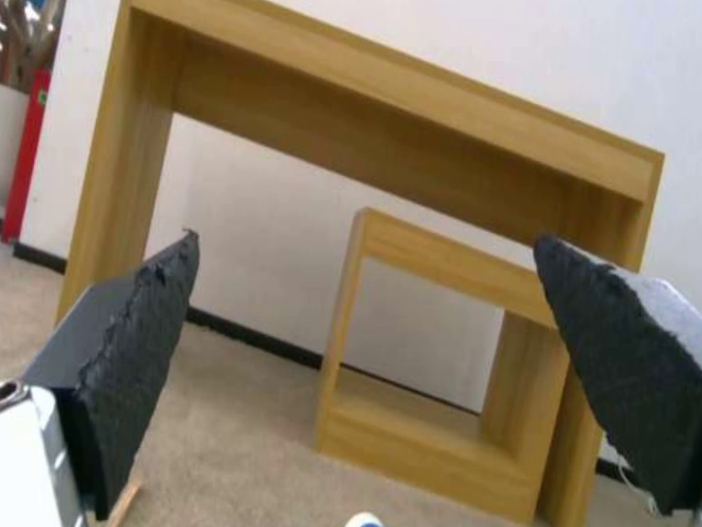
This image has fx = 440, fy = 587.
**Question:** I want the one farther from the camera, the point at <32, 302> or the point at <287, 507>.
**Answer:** the point at <32, 302>

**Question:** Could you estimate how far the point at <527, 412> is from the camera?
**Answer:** about 1.25 meters

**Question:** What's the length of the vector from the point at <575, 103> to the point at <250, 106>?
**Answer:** about 1.28 meters

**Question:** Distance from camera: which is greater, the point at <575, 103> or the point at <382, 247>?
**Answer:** the point at <575, 103>

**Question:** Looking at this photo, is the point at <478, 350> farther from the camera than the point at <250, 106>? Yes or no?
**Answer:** yes

